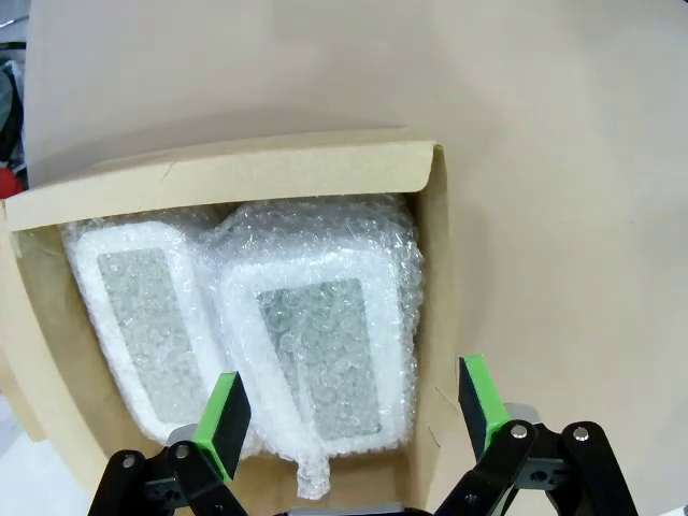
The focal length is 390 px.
Please tell me the depth of the spot at (x=117, y=444) as seen from the camera.
0.195 metres

If you measured straight from the spot at (x=356, y=323) to the spot at (x=488, y=41) with a ruler, what would you get?
0.154 metres

0.04 metres — is the spot at (x=505, y=447) closer than that to the camera? Write 1 for yes and 0 for no.
0

Need depth of the spot at (x=488, y=41) from the camera.
0.168 metres

Tell me the distance from the viewpoint to the spot at (x=356, y=323).
0.156 metres

